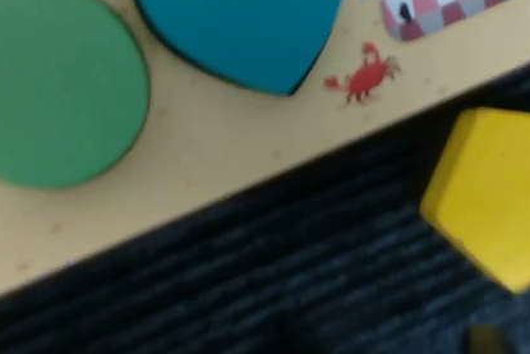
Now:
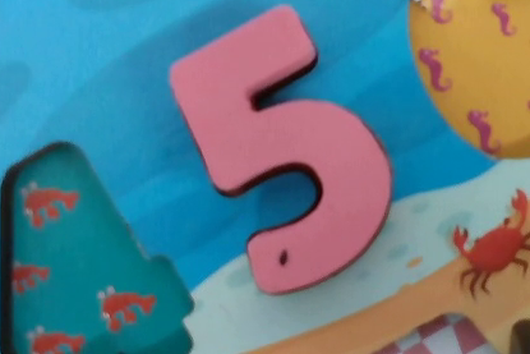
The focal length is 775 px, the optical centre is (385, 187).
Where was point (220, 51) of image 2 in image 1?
out of view
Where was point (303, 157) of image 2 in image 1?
out of view
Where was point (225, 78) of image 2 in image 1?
out of view
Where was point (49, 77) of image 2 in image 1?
out of view
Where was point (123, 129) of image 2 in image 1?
out of view
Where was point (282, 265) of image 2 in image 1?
out of view
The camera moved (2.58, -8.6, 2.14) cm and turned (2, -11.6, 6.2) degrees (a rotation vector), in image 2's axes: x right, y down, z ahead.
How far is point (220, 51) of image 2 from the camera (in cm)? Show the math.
Match in image 1: out of view, so can't triangulate
Depth by eye ≈ 11.6 cm
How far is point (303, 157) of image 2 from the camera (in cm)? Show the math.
Match in image 1: out of view, so can't triangulate
Depth by eye ≈ 11.5 cm
